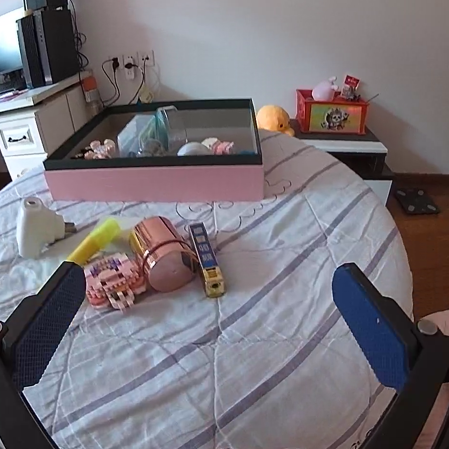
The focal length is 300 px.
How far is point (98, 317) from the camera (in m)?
0.207
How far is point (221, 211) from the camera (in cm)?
32.5
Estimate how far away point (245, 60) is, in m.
1.370
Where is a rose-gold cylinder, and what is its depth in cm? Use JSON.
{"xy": [168, 259], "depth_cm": 22.0}
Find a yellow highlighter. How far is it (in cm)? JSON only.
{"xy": [104, 233], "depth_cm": 25.2}
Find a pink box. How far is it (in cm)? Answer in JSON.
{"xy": [168, 177], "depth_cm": 33.3}
